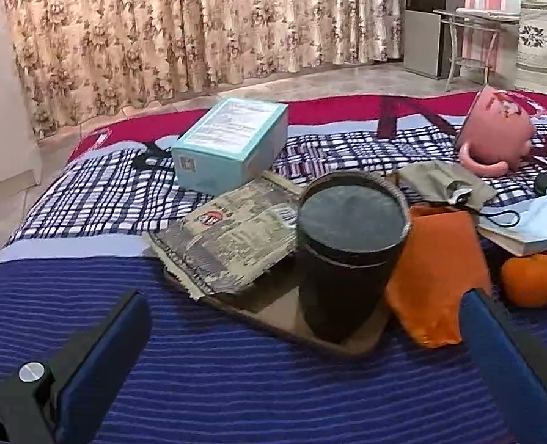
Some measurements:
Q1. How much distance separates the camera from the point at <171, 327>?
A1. 217 mm

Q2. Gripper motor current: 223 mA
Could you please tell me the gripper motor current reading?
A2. It is 223 mA.

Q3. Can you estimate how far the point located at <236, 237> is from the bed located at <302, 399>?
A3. 115 mm

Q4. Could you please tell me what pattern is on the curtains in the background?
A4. The curtains have a brown floral pattern on a pale background.

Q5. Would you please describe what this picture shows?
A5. A gripper's view of a patterned bedspread holding a black cup, a crumpled packet, a light blue box, a pink mug lying on its side and an orange cloth, with floral curtains behind.

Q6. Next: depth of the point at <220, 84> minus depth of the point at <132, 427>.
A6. 2150 mm

